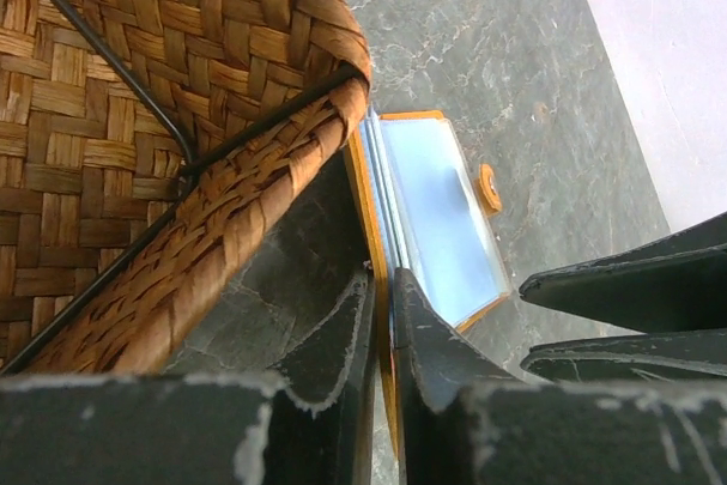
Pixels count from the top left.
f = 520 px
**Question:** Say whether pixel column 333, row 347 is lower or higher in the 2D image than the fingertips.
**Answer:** Lower.

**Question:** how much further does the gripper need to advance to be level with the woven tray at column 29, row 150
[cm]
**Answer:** 1.3cm.

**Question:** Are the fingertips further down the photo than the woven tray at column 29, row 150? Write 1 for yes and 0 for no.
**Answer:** 1.

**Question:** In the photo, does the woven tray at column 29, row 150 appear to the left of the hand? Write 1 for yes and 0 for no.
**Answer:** 1

